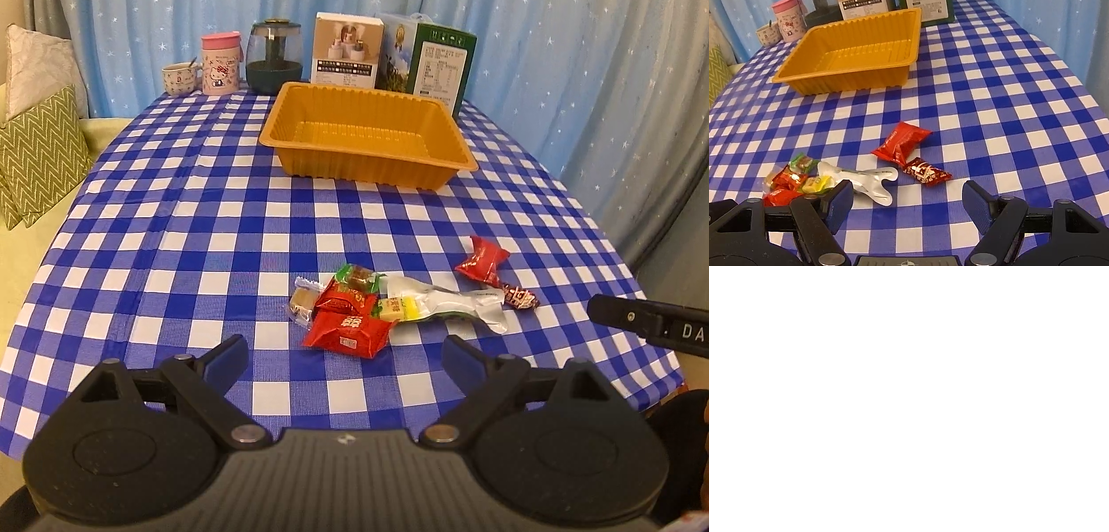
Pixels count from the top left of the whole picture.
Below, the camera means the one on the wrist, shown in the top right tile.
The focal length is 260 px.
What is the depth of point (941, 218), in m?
0.251
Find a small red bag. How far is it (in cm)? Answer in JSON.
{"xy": [903, 143], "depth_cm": 30.5}
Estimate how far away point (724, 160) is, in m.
0.382
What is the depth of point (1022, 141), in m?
0.302
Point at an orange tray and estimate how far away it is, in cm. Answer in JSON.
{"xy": [852, 54], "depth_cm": 55.1}
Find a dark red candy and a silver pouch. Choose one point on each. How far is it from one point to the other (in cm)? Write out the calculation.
Dark red candy: at (927, 173), depth ≈ 28.0 cm
Silver pouch: at (866, 180), depth ≈ 28.1 cm
Difference in the image plane ≈ 6.7 cm
Depth difference = 28.1 - 28.0 = 0.1 cm
Distance = √(difference in the image plane² + depth difference²) = √(6.7² + 0.1²) = 6.7 cm
